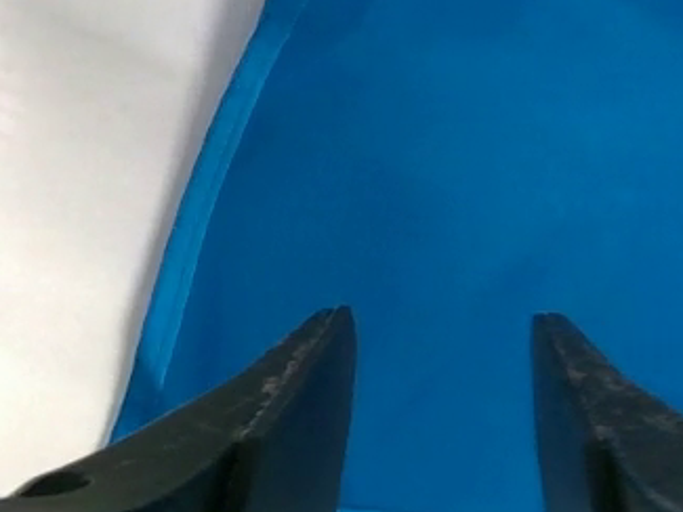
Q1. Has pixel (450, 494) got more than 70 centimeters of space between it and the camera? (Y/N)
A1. N

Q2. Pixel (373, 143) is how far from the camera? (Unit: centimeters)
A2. 21.7 centimeters

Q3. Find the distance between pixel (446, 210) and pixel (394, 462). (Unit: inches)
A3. 3.4 inches

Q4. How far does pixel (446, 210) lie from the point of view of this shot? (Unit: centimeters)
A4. 23.1 centimeters

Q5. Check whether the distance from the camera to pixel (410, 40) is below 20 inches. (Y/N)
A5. Y

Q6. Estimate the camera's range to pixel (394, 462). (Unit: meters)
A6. 0.266 meters

